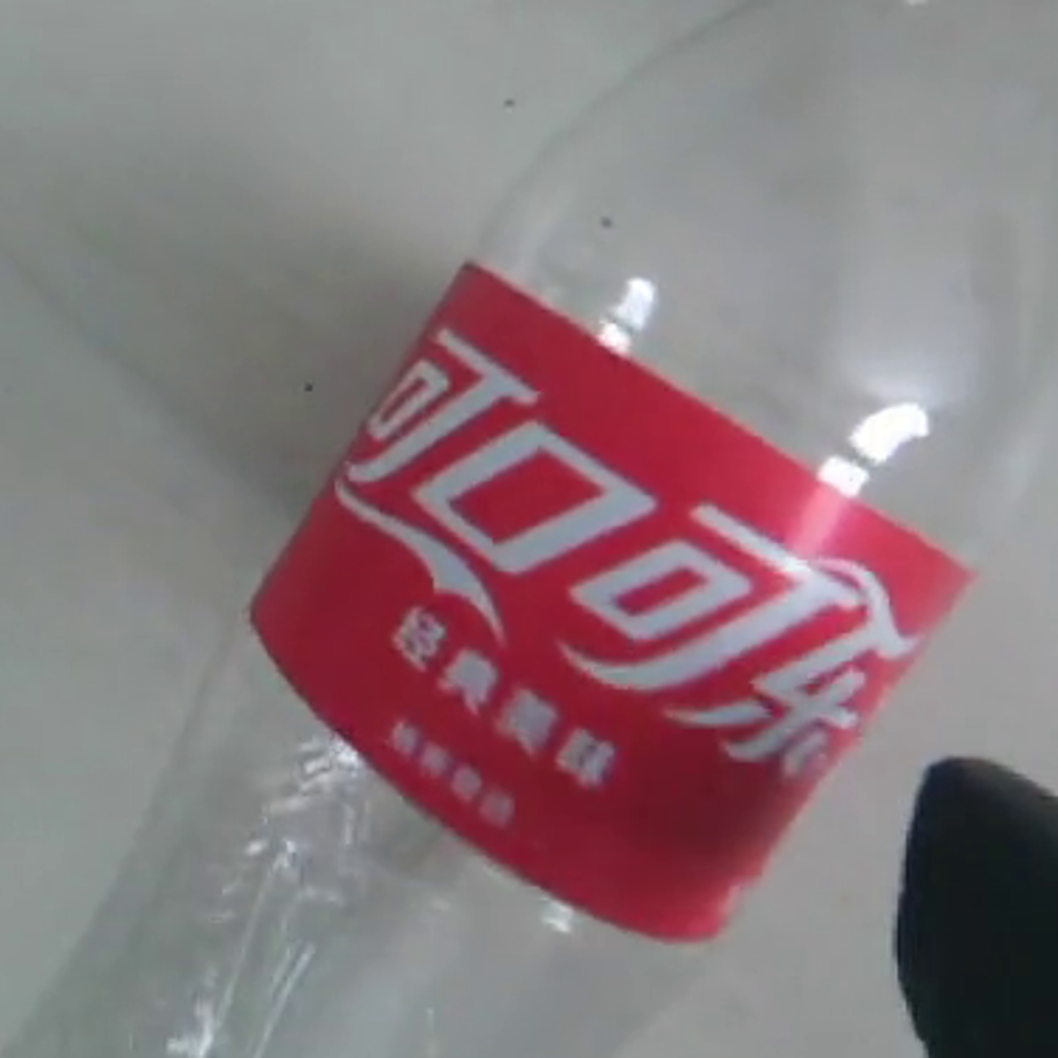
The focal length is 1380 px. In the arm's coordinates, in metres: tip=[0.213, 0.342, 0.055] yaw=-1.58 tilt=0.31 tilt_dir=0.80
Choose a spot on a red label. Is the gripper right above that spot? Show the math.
Red label: at (592, 623)
Going straight down, the gripper lands at: (394, 813)
Offset right in the image ≈ 0.017 m
Offset up in the image ≈ 0.019 m
Image right, in the arm's axes = (cos(yaw), sin(yaw)) = (cos(-1.58), sin(-1.58)) = (-0.009, -1.000)
Image up, in the arm's axes = (-sin(yaw), cos(yaw)) = (1.000, -0.009)
Move = offset right * image right + offset up * image up = 0.017 * (-0.009, -1.000) + 0.019 * (1.000, -0.009) = (0.019, -0.017) m
Goal = tip + move = (0.213, 0.342) + (0.019, -0.017) = (0.232, 0.325) m
Distance to move = sqrt(0.019^2 + (-0.017)^2) = 0.025 m
Lined up (within 0.02 m)? 0.025 >= 0.02, so no
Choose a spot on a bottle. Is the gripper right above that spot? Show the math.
Bottle: at (699, 448)
Going straight down, the gripper lands at: (394, 813)
Offset right in the image ≈ 0.026 m
Offset up in the image ≈ 0.035 m
Image right, in the arm's axes = (cos(yaw), sin(yaw)) = (cos(-1.58), sin(-1.58)) = (-0.009, -1.000)
Image up, in the arm's axes = (-sin(yaw), cos(yaw)) = (1.000, -0.009)
Move = offset right * image right + offset up * image up = 0.026 * (-0.009, -1.000) + 0.035 * (1.000, -0.009) = (0.035, -0.026) m
Goal = tip + move = (0.213, 0.342) + (0.035, -0.026) = (0.248, 0.316) m
Distance to move = sqrt(0.035^2 + (-0.026)^2) = 0.044 m
Lined up (within 0.02 m)? 0.044 >= 0.02, so no
